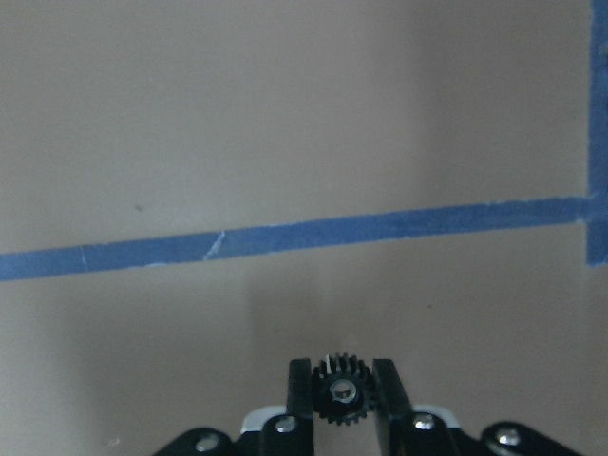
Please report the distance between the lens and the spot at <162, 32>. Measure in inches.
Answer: 5.7 inches
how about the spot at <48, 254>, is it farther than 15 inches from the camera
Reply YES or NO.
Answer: NO
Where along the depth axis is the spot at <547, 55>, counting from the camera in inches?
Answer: 5.8 inches
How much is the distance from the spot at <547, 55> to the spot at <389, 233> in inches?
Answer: 3.1 inches
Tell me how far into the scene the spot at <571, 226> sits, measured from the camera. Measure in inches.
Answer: 6.3 inches
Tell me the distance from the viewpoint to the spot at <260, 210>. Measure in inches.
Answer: 6.2 inches
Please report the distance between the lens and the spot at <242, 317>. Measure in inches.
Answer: 6.4 inches
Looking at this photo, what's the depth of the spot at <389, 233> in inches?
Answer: 6.2 inches
